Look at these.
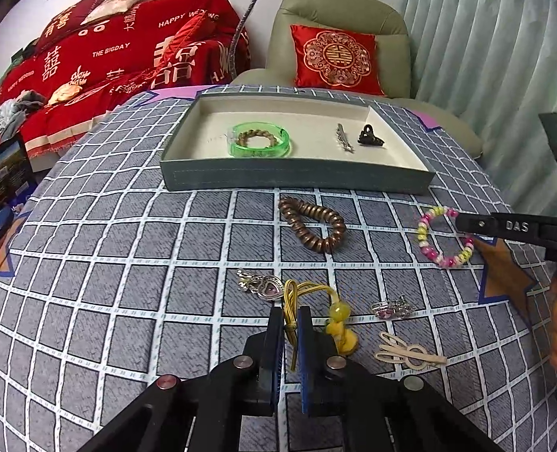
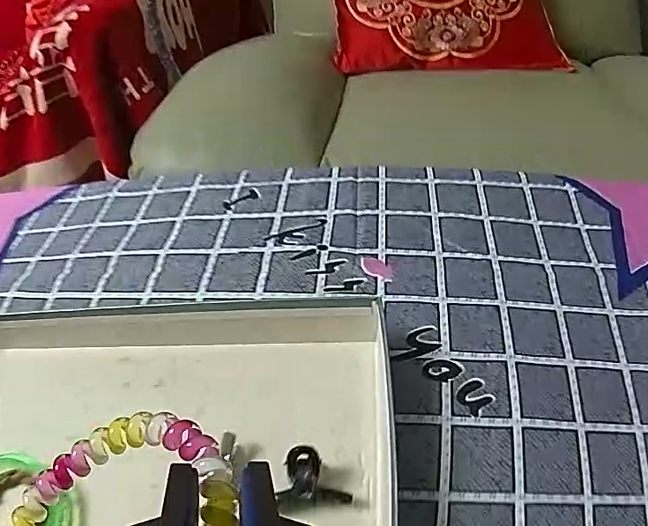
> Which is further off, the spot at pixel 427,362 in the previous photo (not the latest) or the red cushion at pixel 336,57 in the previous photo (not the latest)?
the red cushion at pixel 336,57 in the previous photo (not the latest)
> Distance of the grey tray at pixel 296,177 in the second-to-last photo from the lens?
roughly 0.231 metres
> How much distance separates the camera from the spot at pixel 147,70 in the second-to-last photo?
roughly 1.007 metres
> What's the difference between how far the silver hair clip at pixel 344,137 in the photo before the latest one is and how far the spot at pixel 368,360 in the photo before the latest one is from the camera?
roughly 0.187 metres
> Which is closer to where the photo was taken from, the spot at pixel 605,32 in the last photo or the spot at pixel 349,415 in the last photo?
the spot at pixel 349,415 in the last photo
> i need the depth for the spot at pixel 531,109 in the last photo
roughly 0.731 metres
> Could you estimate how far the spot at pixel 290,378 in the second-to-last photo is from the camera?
roughly 0.125 metres
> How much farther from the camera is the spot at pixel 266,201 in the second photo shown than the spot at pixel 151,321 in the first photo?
0.287 metres
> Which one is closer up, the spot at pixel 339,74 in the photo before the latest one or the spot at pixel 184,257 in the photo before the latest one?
the spot at pixel 184,257 in the photo before the latest one
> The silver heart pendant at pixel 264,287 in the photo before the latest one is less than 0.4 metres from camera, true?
yes
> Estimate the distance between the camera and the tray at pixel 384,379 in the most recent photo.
roughly 0.261 metres
